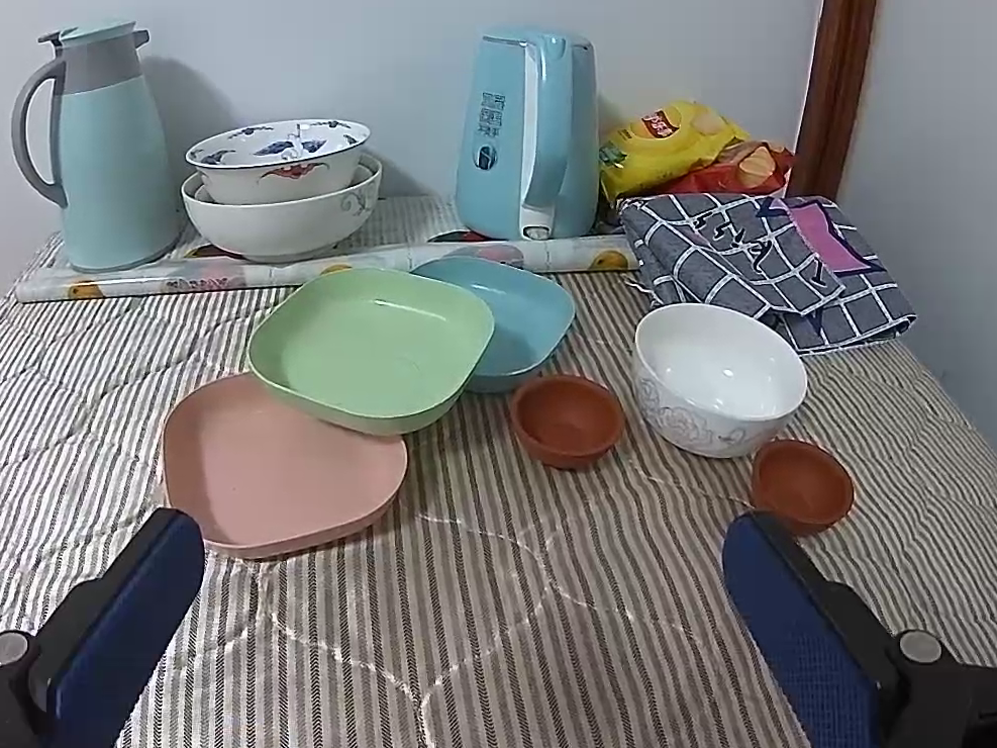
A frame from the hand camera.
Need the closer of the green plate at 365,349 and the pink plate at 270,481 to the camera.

the pink plate

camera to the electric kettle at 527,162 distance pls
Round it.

~55 cm

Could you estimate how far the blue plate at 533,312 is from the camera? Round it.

~50 cm

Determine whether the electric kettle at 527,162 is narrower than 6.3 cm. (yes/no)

no

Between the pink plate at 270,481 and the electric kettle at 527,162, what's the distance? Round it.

~36 cm

